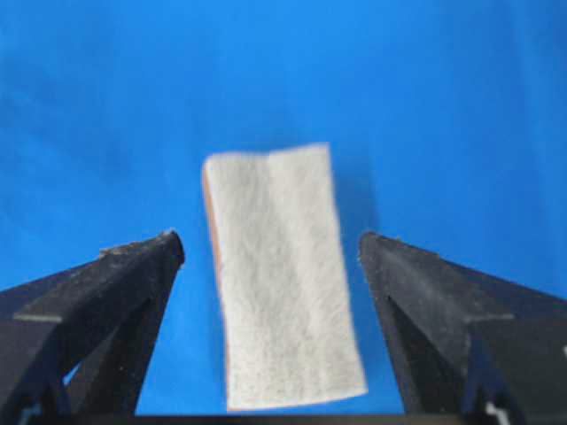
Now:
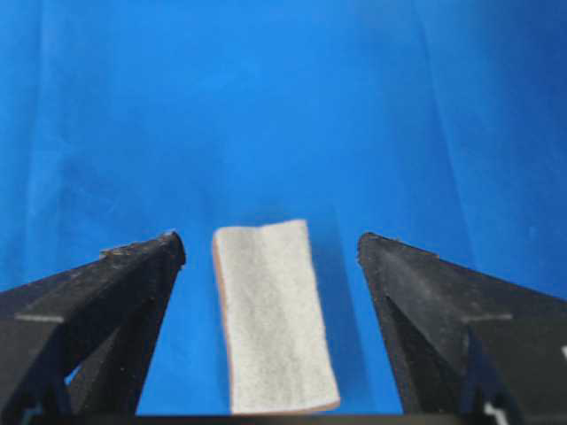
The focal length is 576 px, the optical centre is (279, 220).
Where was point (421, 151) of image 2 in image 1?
[480, 53]
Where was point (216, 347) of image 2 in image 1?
[207, 312]
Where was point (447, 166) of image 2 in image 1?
[514, 73]
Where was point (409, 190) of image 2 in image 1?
[463, 106]
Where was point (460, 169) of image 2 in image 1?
[530, 78]
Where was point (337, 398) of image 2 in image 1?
[363, 390]
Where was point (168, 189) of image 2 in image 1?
[144, 99]
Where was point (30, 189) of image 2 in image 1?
out of view
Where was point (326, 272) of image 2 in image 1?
[351, 215]
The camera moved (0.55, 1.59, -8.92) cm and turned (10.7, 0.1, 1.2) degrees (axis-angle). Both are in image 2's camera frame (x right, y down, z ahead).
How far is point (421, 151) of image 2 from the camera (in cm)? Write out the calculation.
Match in image 1: (480, 53)
Lens distortion: small
Without the rotation = (480, 53) rotated by (-10.7, -0.1, -1.2) degrees = (469, 161)
Disparity in x = 469 - 421 = 48 px
Pixels from centre = 469 - 279 = 190 px
Depth = (focal length * move right - pixels from centre * move ahead) / disparity = (576 * 0.55 - 190 * (-8.92)) / 48 = (316.8 - (-1694.8)) / 48 = 2011.6 / 48 = 41.9 cm
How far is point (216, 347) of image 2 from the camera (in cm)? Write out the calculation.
Match in image 1: (207, 312)
Lens distortion: small
Without the rotation = (207, 312) rotated by (-10.7, -0.1, -1.2) degrees = (206, 429)
Disparity in y = 429 - 347 = 82 px
Pixels from centre = 429 - 220 = 209 px
Depth = (focal length * move down - pixels from centre * move ahead) / disparity = (576 * 1.59 - 209 * (-8.92)) / 82 = (915.84 - (-1864.28)) / 82 = 2780.12 / 82 = 33.9 cm
